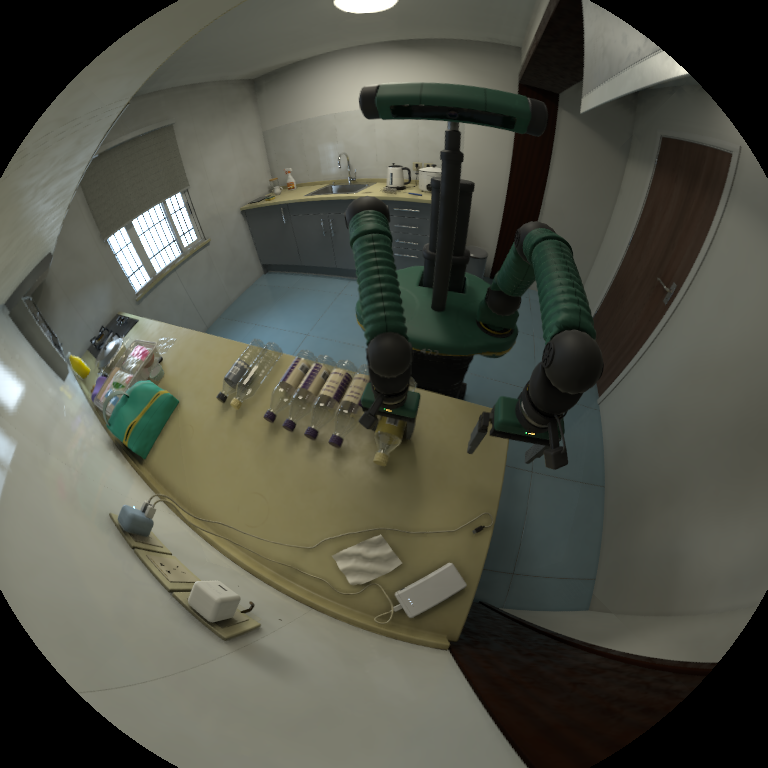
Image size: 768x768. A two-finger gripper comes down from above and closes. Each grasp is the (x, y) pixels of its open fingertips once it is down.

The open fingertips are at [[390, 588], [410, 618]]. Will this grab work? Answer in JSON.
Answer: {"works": false, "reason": "off_balance"}

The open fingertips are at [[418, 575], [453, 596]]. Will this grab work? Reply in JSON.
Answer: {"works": true}

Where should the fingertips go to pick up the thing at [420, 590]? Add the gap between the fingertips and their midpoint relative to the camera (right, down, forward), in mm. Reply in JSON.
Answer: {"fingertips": [[416, 575], [436, 607]], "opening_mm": 85, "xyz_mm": [86, 418, 407]}

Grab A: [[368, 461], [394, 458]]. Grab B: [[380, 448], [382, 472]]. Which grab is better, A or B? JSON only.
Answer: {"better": "A", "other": "blocked"}

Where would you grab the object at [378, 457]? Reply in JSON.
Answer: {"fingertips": [[366, 458], [396, 465]]}

